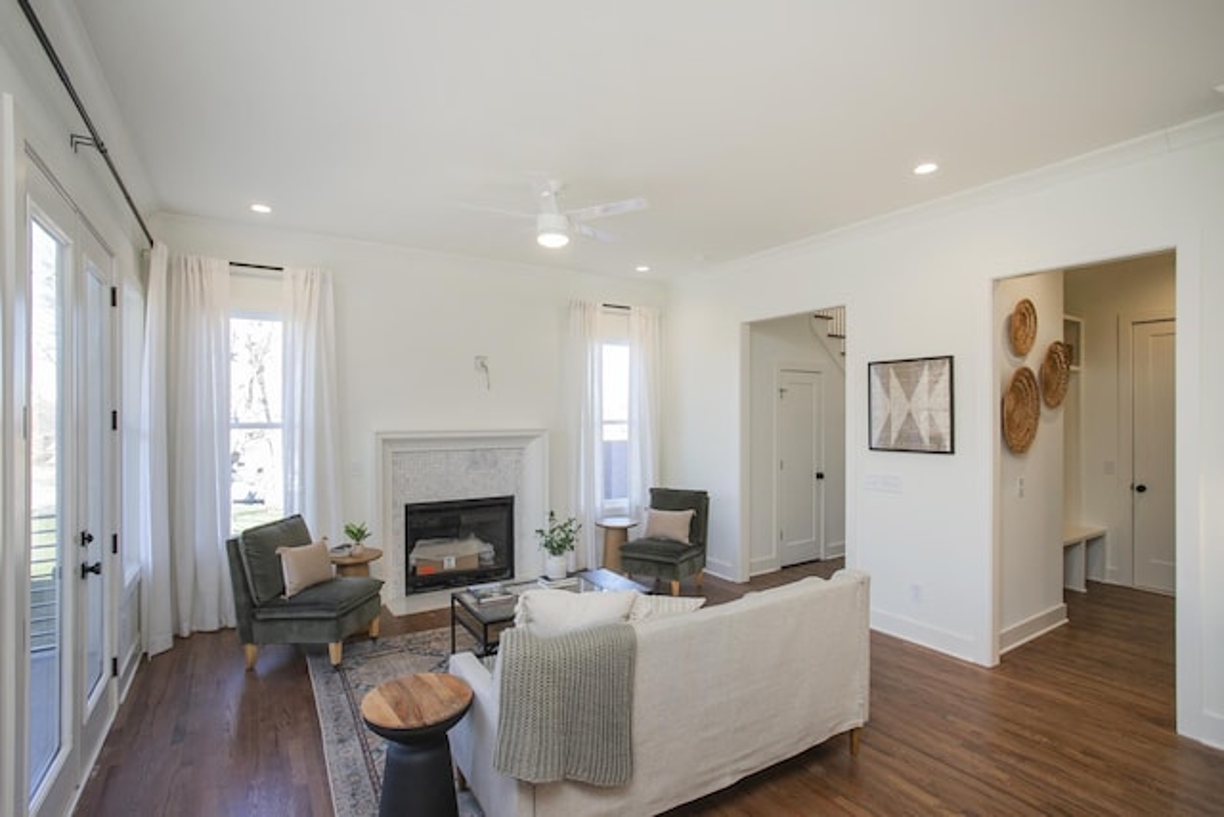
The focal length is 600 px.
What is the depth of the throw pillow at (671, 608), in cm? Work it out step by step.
Edge pixels: (631, 607), (703, 607)
True size ≈ 29.4 cm
Size in the image = 703 - 631 = 72 px
Distance from the camera = focal length · true size / size in the image = 600 · 29.4 / 72 = 245.0 cm
